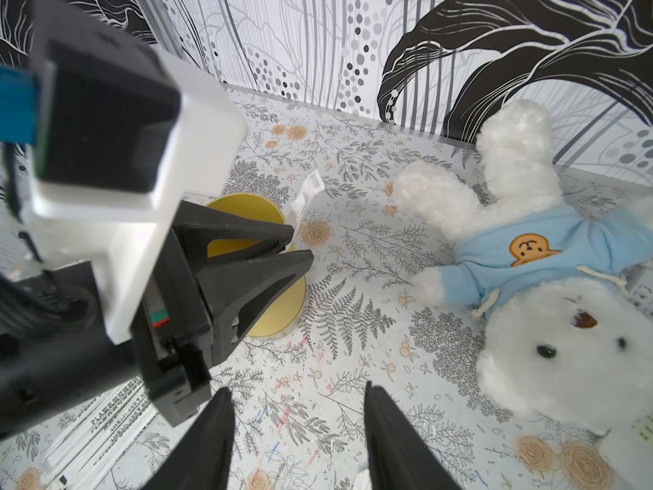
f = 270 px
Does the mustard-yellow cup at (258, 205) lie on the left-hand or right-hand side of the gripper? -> left
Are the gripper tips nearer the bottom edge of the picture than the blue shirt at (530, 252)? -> yes
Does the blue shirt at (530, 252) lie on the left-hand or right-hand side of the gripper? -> right
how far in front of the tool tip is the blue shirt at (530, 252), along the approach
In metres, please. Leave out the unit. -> 0.177
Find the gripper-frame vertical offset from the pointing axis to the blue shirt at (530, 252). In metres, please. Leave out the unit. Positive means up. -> -0.038
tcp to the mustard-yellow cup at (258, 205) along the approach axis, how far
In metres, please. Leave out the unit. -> 0.210
